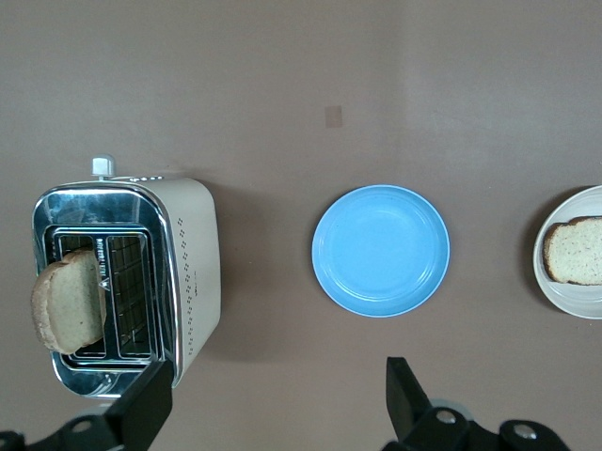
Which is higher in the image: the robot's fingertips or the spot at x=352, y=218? The spot at x=352, y=218 is higher in the image.
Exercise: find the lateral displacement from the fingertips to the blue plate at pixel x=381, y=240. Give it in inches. 4.9 in to the right or so.
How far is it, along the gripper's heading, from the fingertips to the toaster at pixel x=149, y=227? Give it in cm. Still 21.4 cm.
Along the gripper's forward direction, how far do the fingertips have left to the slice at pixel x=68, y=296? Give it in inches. I'd say 8.2 in.
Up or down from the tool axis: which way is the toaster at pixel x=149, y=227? Move the gripper up.
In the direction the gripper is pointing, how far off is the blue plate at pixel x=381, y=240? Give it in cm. 38.2 cm from the fingertips.
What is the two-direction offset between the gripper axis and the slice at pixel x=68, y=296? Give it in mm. Move 234 mm to the left and 25 mm down.
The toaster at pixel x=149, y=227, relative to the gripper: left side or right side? It's left for the toaster at pixel x=149, y=227.
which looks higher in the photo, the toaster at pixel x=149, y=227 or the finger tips In the photo, the toaster at pixel x=149, y=227 appears higher than the finger tips.
